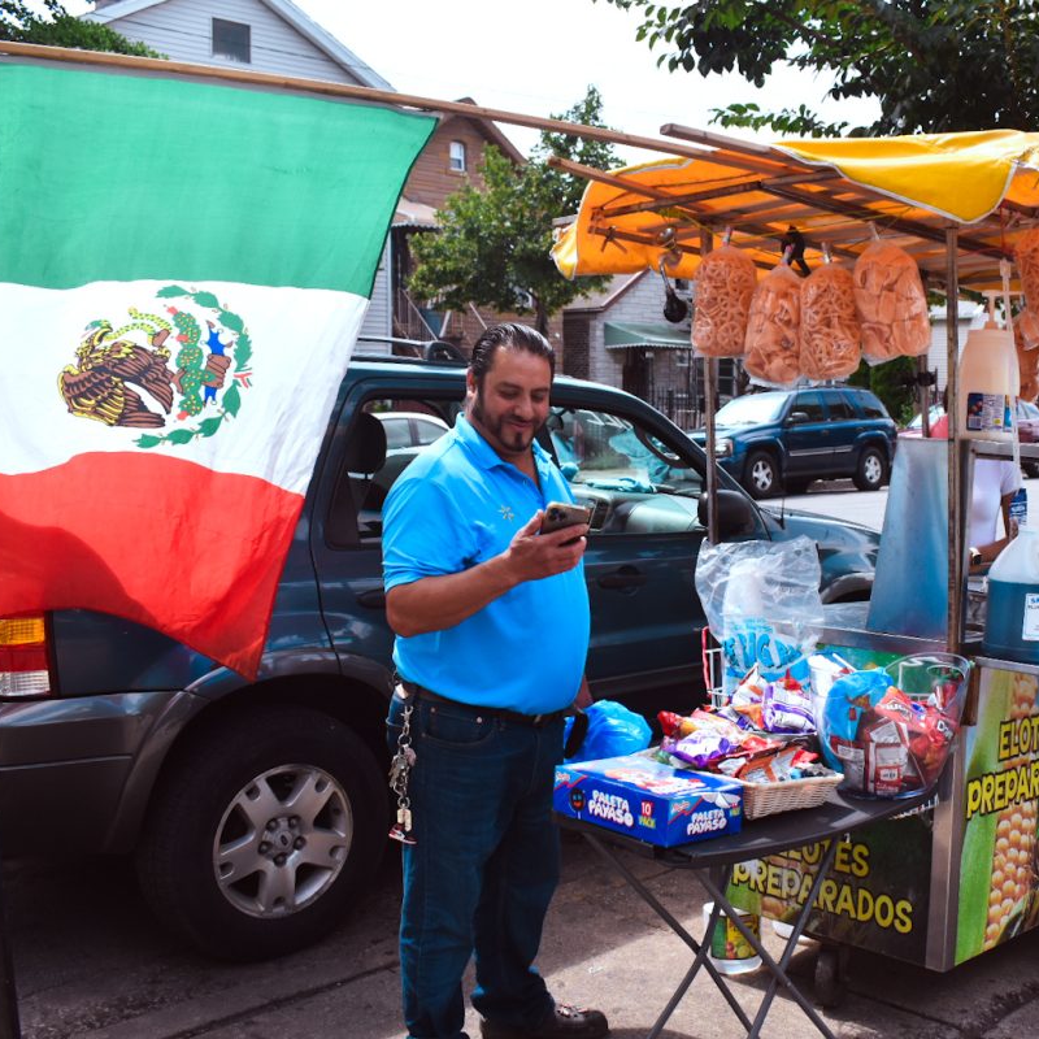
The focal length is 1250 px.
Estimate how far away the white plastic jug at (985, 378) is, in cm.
376.2
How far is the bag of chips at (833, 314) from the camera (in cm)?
389.5
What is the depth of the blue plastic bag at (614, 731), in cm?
330.3
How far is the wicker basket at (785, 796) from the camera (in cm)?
293.0
